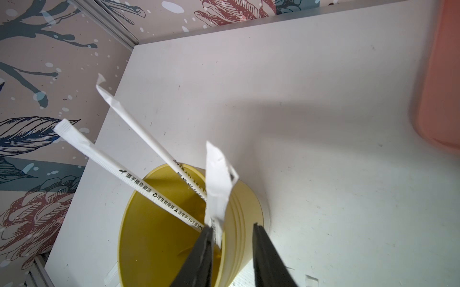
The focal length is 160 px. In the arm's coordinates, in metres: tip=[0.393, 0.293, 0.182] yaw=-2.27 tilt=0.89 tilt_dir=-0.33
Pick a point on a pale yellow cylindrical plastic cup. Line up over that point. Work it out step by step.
Pale yellow cylindrical plastic cup: at (157, 240)
Going straight down, the gripper lands at: (278, 215)
Offset right in the picture ≈ -0.113 m
Offset up in the picture ≈ -0.021 m
Picture right, in the arm's axes = (cos(yaw), sin(yaw)) = (cos(-2.27), sin(-2.27)) = (-0.644, -0.765)
Picture up, in the arm's axes = (-sin(yaw), cos(yaw)) = (0.765, -0.644)
Move = offset right · picture right + offset up · picture up = -0.113 · (-0.644, -0.765) + (-0.021) · (0.765, -0.644) = (0.057, 0.100) m
Goal = tip + move = (0.393, 0.293) + (0.057, 0.100) = (0.450, 0.393) m
Distance to move = √(0.057² + 0.100²) = 0.115 m
Already lined up (within 0.02 m)? 0.115 ≥ 0.02, so no
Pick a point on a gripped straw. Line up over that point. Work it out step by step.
Gripped straw: at (82, 146)
Going straight down, the gripper lands at: (278, 215)
Offset right in the picture ≈ -0.117 m
Offset up in the picture ≈ 0.056 m
Picture right, in the arm's axes = (cos(yaw), sin(yaw)) = (cos(-2.27), sin(-2.27)) = (-0.644, -0.765)
Picture up, in the arm's axes = (-sin(yaw), cos(yaw)) = (0.765, -0.644)
Move = offset right · picture right + offset up · picture up = -0.117 · (-0.644, -0.765) + 0.056 · (0.765, -0.644) = (0.118, 0.053) m
Goal = tip + move = (0.393, 0.293) + (0.118, 0.053) = (0.511, 0.346) m
Distance to move = √(0.118² + 0.053²) = 0.129 m
Already lined up (within 0.02 m)? 0.129 ≥ 0.02, so no
